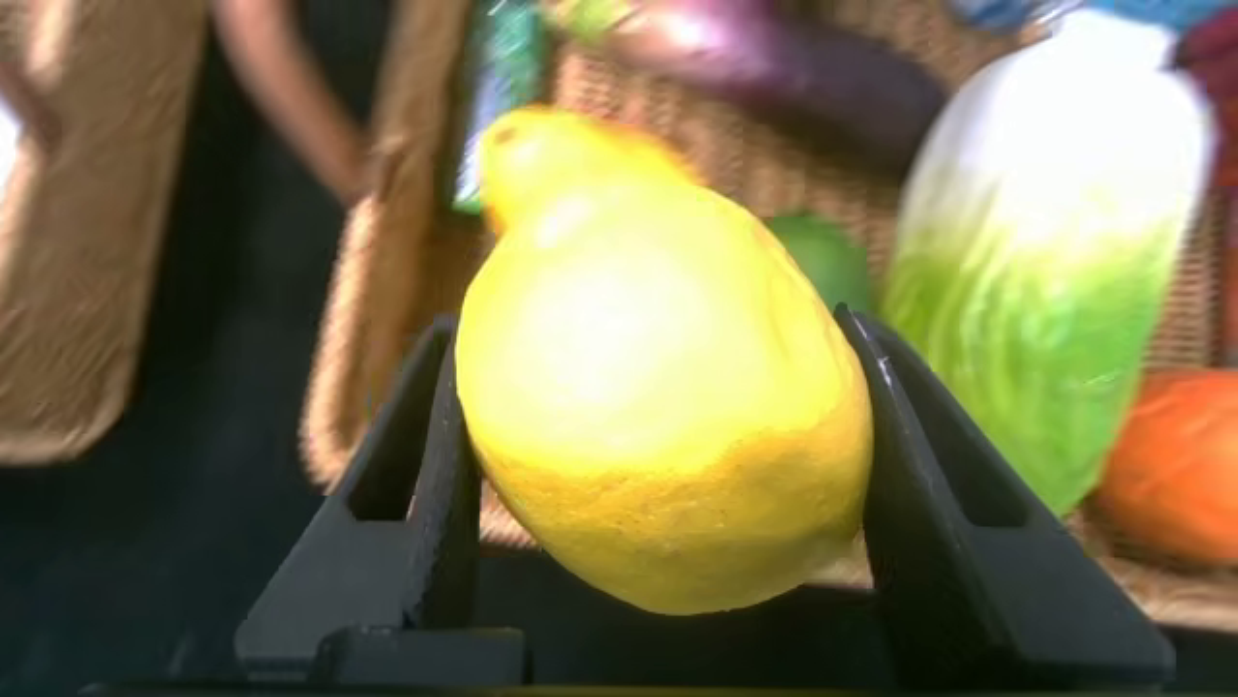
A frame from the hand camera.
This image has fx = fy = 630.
The real width of the yellow lemon is roughly 67 mm.
